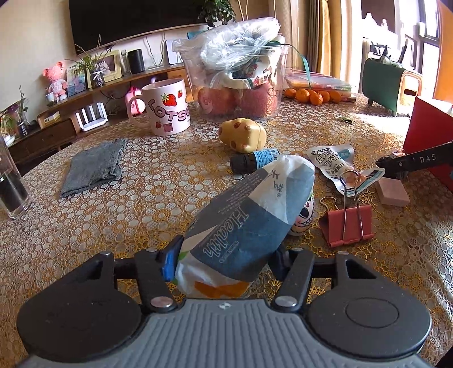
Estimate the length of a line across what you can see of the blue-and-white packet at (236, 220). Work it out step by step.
True size ~ 4.5 cm
Opposite edges: (210, 202), (276, 249)
Apparent size = sqrt((276 - 210)**2 + (249 - 202)**2) = 81 px
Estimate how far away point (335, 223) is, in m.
0.164
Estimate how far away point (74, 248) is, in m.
0.185
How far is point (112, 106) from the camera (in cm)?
155.0
